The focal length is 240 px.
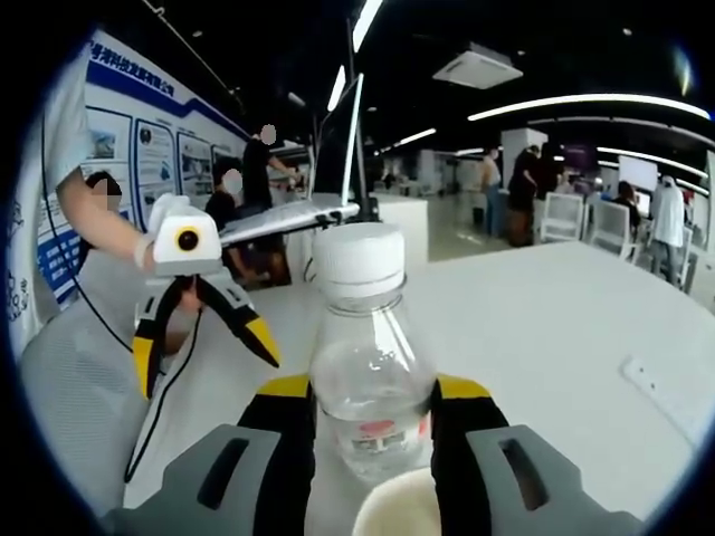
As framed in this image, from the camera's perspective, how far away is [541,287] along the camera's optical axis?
37.5 centimetres

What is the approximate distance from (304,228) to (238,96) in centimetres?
418.2

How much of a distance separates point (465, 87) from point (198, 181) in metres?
4.204

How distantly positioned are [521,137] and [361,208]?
15.126ft

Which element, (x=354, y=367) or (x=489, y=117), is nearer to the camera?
(x=354, y=367)

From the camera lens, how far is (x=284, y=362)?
0.857 feet

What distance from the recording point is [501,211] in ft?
9.900

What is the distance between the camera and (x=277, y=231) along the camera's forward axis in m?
0.343

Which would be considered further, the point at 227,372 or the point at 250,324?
the point at 227,372

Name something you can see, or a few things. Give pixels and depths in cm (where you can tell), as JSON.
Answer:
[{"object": "flat white strip", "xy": [668, 389]}, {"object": "bottle", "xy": [370, 369], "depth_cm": 7.8}]

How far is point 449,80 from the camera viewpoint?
234.9 cm

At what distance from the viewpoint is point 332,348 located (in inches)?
3.18

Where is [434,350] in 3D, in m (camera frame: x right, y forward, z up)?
(0.077, 0.267, -0.094)

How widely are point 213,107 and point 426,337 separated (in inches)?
165.39

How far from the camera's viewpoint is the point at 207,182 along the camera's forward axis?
8.230ft

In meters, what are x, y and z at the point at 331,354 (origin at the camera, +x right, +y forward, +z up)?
(-0.014, 0.081, -0.030)

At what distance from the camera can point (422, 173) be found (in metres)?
4.457

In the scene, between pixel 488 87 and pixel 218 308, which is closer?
pixel 218 308
